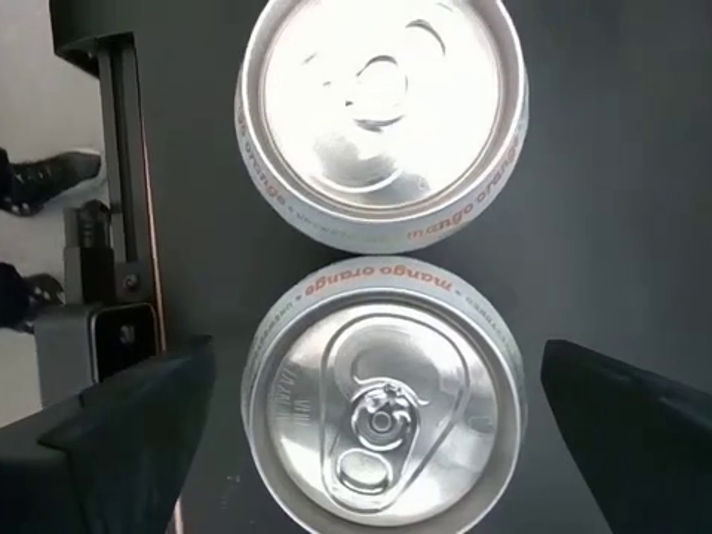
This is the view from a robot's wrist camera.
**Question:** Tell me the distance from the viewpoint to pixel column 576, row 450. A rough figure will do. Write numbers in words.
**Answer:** Ninety-seven millimetres

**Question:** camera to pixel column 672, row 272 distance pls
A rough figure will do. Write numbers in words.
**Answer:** Two hundred thirteen millimetres

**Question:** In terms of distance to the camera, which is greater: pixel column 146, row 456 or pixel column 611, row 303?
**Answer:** Pixel column 611, row 303

